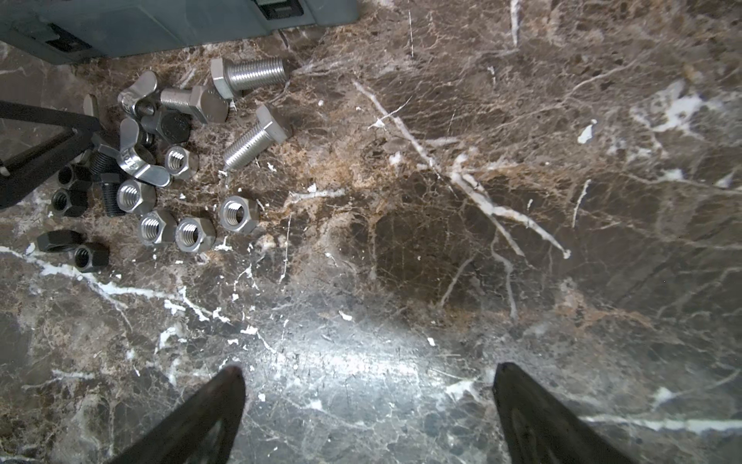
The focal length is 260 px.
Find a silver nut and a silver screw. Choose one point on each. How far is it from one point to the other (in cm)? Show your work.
Silver nut: pixel (194, 232), depth ≈ 20.4 cm
Silver screw: pixel (251, 74), depth ≈ 18.5 cm
Offset in the image plane ≈ 11.7 cm
Depth offset = 20.4 - 18.5 = 1.9 cm
Straight-line distance = √(offset in the image plane² + depth offset²) = √(11.7² + 1.9²) = 11.9 cm
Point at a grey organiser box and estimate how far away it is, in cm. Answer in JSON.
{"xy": [70, 31], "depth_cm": 19.6}
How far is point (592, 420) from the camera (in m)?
0.146
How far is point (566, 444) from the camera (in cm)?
6.3
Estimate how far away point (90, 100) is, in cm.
22.8
